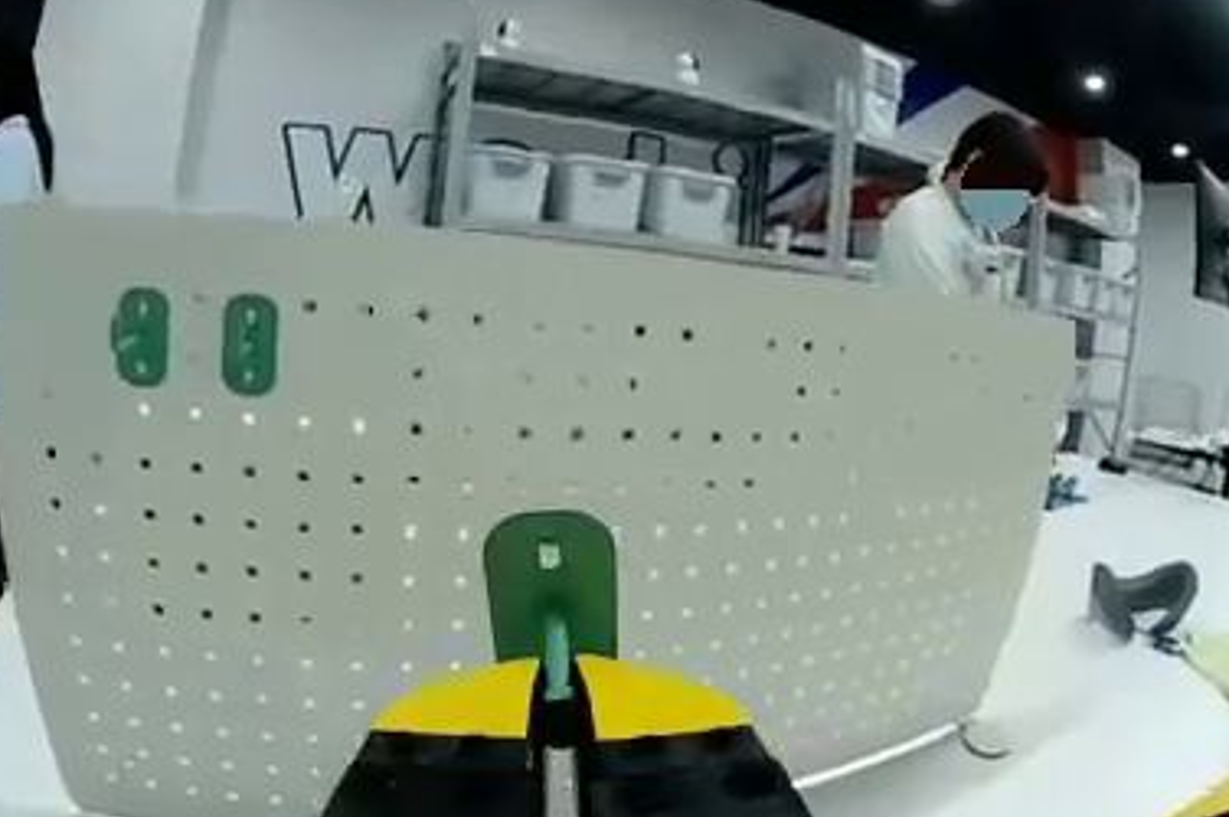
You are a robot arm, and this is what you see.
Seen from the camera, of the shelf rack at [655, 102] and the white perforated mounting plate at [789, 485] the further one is the shelf rack.
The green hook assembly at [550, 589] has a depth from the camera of 0.121 m.
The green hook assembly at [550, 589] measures 0.023 m across.
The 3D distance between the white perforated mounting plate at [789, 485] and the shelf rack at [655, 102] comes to 2.394 m.
